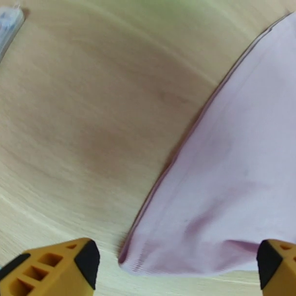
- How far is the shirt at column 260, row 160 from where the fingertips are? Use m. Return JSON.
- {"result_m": 0.154}
